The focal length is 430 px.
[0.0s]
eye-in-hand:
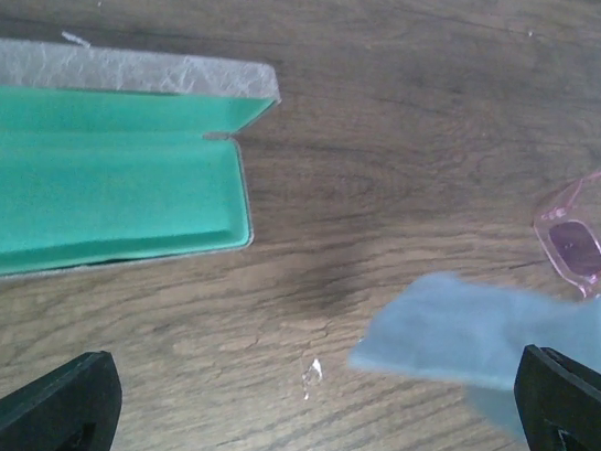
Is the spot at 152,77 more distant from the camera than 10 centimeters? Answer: Yes
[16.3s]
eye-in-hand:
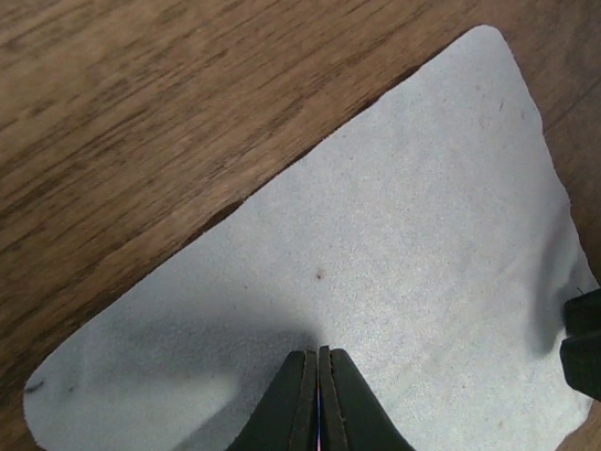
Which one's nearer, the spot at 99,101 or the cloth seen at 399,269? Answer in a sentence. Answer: Between the spot at 99,101 and the cloth seen at 399,269, the lens is nearest to the spot at 99,101.
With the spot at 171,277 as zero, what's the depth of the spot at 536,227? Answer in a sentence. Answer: Behind the spot at 171,277, at a greater camera distance, sits the spot at 536,227, by 4.3 centimeters.
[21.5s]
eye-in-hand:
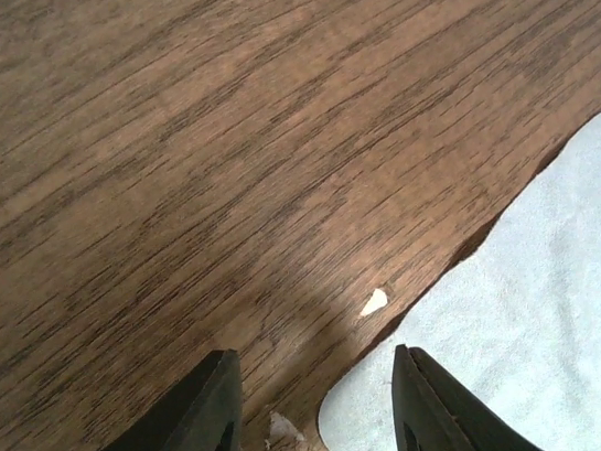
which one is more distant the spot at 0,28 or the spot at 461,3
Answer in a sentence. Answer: Measured from the camera, the farther of the spot at 0,28 and the spot at 461,3 is the spot at 461,3.
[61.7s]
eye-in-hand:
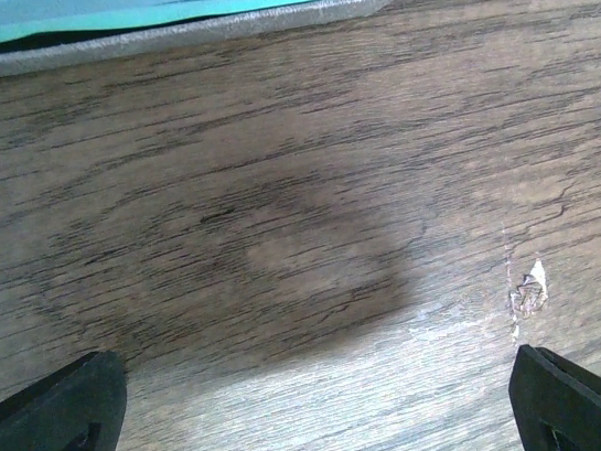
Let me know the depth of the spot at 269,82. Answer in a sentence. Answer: From where the picture was taken, the spot at 269,82 is about 9.9 centimeters away.
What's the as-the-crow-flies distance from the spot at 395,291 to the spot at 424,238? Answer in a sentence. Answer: The Euclidean distance from the spot at 395,291 to the spot at 424,238 measures 1.6 centimeters.
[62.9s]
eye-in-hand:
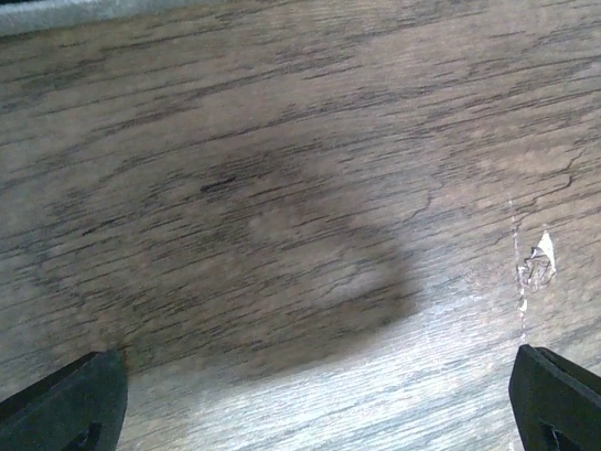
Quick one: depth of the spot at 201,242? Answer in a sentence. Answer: In camera coordinates, the spot at 201,242 has a depth of 10.0 centimeters.
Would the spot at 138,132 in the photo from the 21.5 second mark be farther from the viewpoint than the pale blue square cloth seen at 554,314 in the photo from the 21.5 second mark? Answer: No
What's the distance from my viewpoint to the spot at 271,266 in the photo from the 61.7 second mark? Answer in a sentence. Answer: Seen from the camera, the spot at 271,266 in the photo from the 61.7 second mark lies at a depth of 10.6 centimeters.
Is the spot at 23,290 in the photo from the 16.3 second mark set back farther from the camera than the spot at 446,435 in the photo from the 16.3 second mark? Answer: No
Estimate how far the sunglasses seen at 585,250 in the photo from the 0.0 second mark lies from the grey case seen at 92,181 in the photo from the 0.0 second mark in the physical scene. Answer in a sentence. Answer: In the real scene, the grey case seen at 92,181 in the photo from the 0.0 second mark and the sunglasses seen at 585,250 in the photo from the 0.0 second mark are separated by 37.5 centimeters, point to point.
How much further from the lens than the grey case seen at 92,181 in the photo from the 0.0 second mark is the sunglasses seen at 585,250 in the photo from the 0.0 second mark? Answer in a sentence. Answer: How much farther the sunglasses seen at 585,250 in the photo from the 0.0 second mark is than the grey case seen at 92,181 in the photo from the 0.0 second mark from the camera: 12.6 centimeters.
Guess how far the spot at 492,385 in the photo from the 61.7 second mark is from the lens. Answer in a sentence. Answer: The distance from the camera to the spot at 492,385 in the photo from the 61.7 second mark is 12.6 centimeters.
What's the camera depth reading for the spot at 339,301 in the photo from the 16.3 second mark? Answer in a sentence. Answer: Relative to the camera, the spot at 339,301 in the photo from the 16.3 second mark sits at a depth of 10.1 centimeters.
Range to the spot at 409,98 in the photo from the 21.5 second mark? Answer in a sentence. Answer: Looking through the camera, the spot at 409,98 in the photo from the 21.5 second mark is about 11.3 centimeters away.
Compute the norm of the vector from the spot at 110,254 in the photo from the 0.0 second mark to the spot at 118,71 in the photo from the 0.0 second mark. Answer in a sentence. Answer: The spot at 110,254 in the photo from the 0.0 second mark and the spot at 118,71 in the photo from the 0.0 second mark are 9.1 centimeters apart.
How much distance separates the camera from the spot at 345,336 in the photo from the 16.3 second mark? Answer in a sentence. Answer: From where the picture was taken, the spot at 345,336 in the photo from the 16.3 second mark is about 10.2 centimeters away.
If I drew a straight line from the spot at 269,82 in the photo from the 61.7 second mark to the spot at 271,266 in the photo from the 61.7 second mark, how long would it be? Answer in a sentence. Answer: The segment joining the spot at 269,82 in the photo from the 61.7 second mark and the spot at 271,266 in the photo from the 61.7 second mark has a length of 4.3 centimeters.
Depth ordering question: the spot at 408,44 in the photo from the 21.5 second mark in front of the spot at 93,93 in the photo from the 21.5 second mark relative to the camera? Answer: No
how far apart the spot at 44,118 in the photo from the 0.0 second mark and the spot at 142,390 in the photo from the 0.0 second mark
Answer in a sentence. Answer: From the spot at 44,118 in the photo from the 0.0 second mark to the spot at 142,390 in the photo from the 0.0 second mark it is 13.6 centimeters.
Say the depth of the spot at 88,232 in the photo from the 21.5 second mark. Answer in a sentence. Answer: Looking through the camera, the spot at 88,232 in the photo from the 21.5 second mark is about 9.2 centimeters away.
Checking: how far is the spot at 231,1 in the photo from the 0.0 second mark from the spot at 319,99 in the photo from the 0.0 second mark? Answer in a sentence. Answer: Between the spot at 231,1 in the photo from the 0.0 second mark and the spot at 319,99 in the photo from the 0.0 second mark, the distance is 8.9 centimeters.
